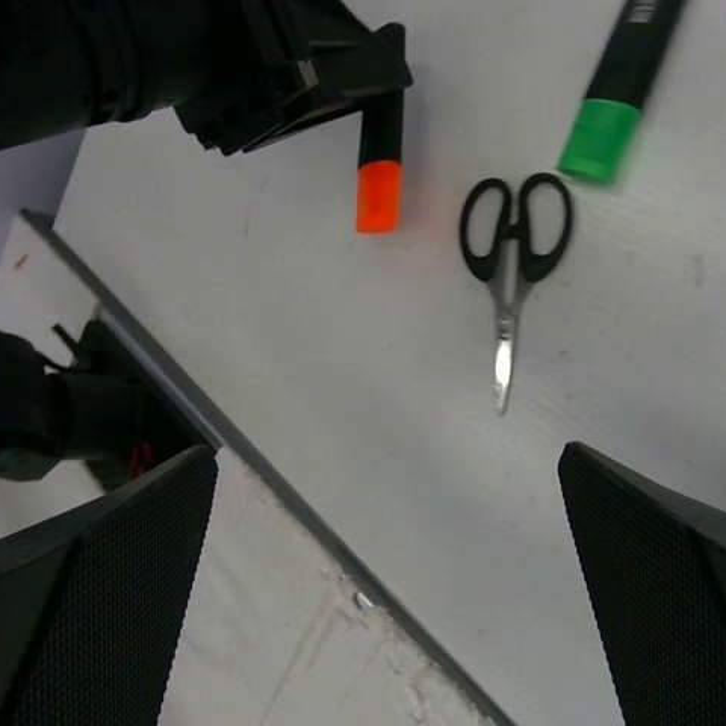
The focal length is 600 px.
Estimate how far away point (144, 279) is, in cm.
47.7
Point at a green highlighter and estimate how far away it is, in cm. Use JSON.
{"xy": [620, 83], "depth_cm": 25.3}
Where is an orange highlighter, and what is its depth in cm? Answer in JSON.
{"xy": [383, 117], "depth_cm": 29.6}
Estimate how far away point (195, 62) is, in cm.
21.1
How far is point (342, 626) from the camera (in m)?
0.334
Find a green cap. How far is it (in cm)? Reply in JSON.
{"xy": [604, 127], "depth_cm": 25.6}
